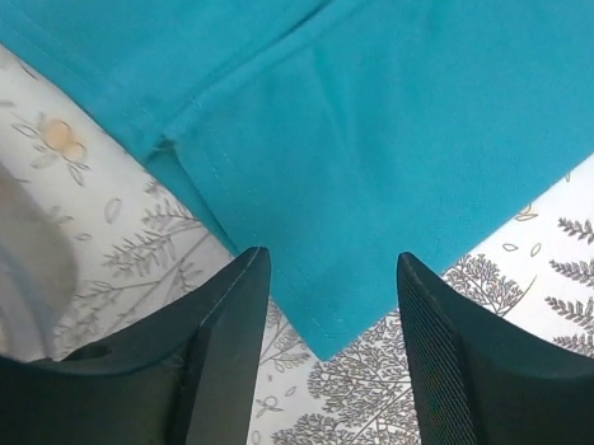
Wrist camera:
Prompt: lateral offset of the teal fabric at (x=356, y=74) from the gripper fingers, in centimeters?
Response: right: 1.1 cm

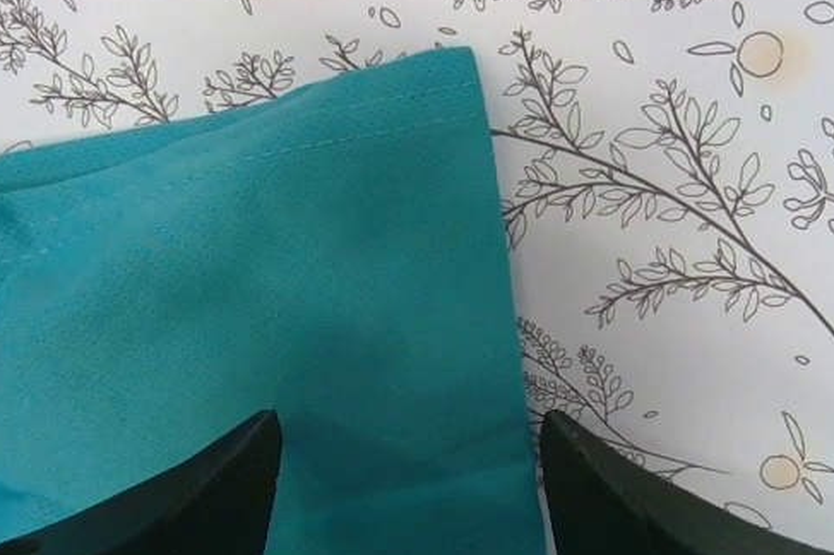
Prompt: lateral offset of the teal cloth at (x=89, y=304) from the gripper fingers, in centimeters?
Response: left: 6.9 cm

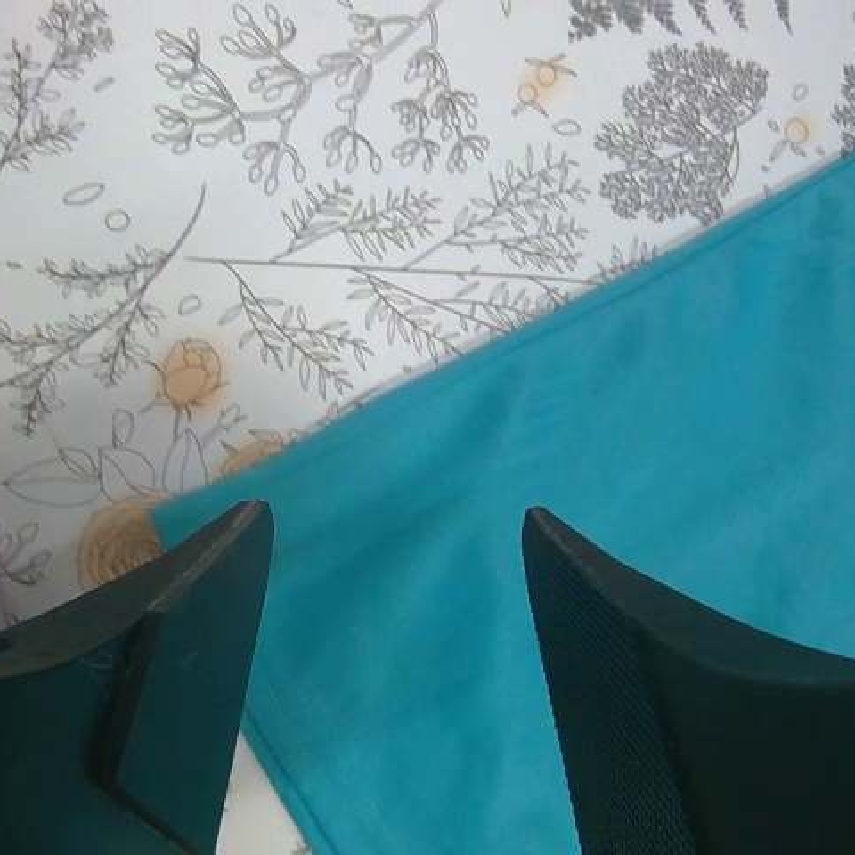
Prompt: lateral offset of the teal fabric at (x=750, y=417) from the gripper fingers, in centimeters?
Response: right: 12.5 cm

